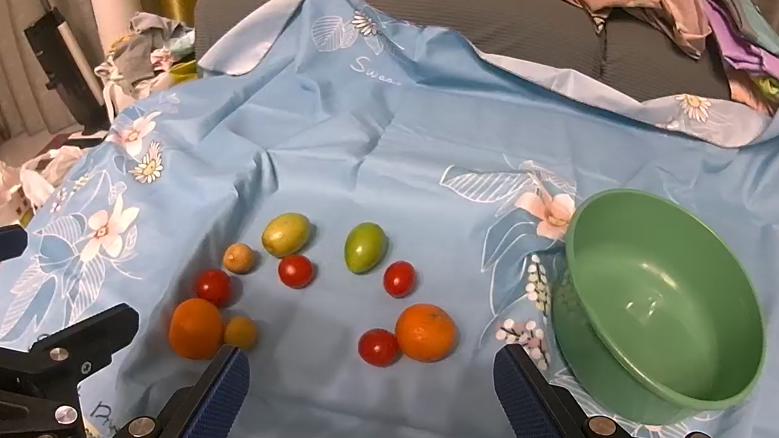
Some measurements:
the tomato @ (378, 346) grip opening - 29 mm
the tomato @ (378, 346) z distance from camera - 256 mm
